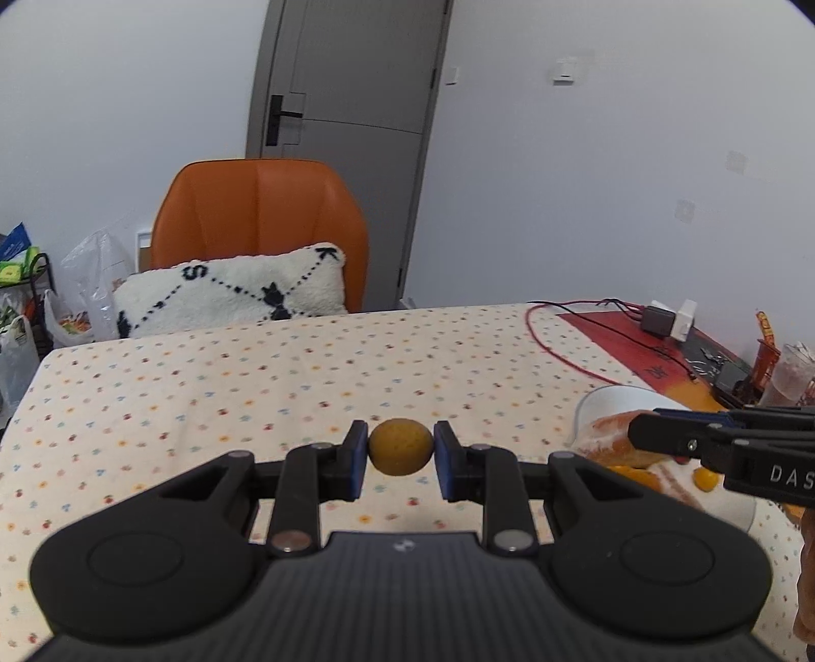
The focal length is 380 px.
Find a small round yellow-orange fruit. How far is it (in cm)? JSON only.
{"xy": [401, 446], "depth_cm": 13.9}
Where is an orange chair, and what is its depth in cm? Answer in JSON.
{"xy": [260, 214], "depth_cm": 77.0}
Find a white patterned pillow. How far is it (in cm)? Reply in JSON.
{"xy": [229, 296], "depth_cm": 63.8}
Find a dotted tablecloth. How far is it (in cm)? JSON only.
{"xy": [255, 387], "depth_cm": 32.0}
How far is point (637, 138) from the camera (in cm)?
79.2
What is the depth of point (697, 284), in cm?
72.3
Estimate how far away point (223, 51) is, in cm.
111.6
